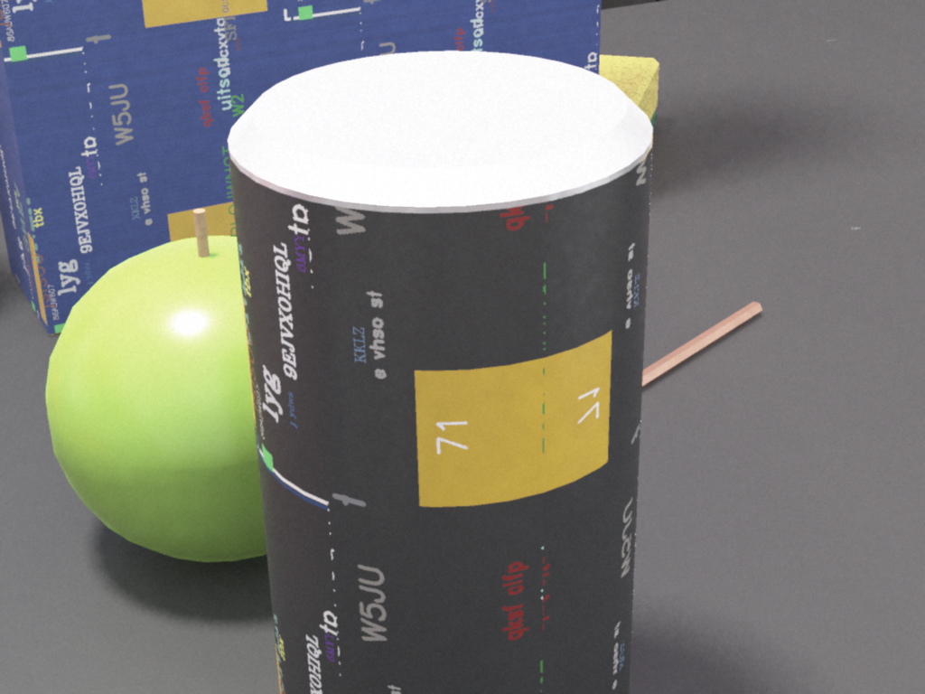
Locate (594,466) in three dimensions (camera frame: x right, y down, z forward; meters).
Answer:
(0.021, 0.019, 0.230)

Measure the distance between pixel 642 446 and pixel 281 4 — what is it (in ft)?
0.546

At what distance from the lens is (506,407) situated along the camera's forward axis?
21.5cm

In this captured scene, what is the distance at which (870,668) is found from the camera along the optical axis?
292 mm

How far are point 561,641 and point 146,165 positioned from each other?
235 millimetres

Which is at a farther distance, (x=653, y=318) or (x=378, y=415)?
(x=653, y=318)

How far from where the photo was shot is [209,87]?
0.422 meters

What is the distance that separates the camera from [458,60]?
9.74 inches

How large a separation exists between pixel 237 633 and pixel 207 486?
3.4cm

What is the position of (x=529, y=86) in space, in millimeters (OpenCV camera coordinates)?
(11, -42, 234)

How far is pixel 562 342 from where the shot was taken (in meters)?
0.215

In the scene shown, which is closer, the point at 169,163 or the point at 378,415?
the point at 378,415

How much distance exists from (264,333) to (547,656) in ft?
0.232

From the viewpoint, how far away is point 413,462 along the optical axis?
0.718ft

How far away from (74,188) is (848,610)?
24.1 centimetres

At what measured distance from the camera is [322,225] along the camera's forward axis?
20.6cm

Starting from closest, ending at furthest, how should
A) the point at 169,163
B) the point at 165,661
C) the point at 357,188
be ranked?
1. the point at 357,188
2. the point at 165,661
3. the point at 169,163

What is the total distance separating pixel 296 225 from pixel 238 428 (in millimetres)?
91

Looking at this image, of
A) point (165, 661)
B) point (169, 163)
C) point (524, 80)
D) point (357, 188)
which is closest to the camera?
point (357, 188)

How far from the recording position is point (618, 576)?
0.813 feet

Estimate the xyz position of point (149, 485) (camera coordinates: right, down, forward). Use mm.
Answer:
(-63, 28, 295)

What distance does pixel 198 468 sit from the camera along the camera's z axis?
0.957ft

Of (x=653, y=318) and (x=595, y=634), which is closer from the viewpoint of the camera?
(x=595, y=634)
